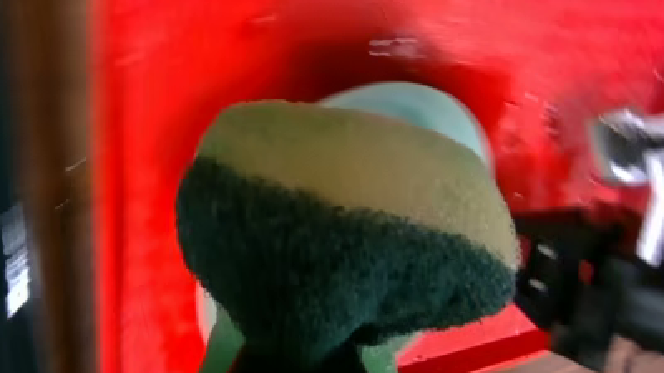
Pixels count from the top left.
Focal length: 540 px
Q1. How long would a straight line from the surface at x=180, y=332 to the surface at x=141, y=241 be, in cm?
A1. roughly 6.2 centimeters

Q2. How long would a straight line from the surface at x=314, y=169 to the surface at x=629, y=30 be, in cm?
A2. roughly 36.4 centimeters

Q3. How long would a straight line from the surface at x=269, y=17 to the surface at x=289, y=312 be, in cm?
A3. roughly 19.3 centimeters

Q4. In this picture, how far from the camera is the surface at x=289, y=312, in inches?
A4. roughly 2.9 inches

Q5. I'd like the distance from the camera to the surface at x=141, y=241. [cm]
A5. roughly 25.3 centimeters

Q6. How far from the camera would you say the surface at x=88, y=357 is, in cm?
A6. roughly 26.6 centimeters

